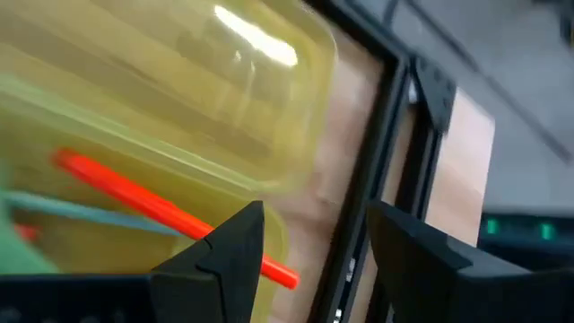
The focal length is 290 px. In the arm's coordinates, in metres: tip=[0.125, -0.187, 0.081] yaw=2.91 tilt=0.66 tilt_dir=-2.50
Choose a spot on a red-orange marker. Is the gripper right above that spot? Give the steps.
Red-orange marker: at (171, 215)
Going straight down, the gripper lands at: (243, 206)
Offset right in the picture ≈ -0.047 m
Offset up in the picture ≈ -0.004 m
Picture right, in the arm's axes = (cos(yaw), sin(yaw)) = (cos(2.91), sin(2.91)) = (-0.973, 0.230)
Picture up, in the arm's axes = (-sin(yaw), cos(yaw)) = (-0.230, -0.973)
Move = offset right × picture right + offset up × picture up = -0.047 × (-0.973, 0.230) + (-0.004) × (-0.230, -0.973) = (0.047, -0.007) m
Goal = tip + move = (0.125, -0.187) + (0.047, -0.007) = (0.172, -0.194) m
Distance to move = √(0.047² + (-0.007)²) = 0.048 m
Lined up (within 0.02 m)? 0.048 ≥ 0.02, so no
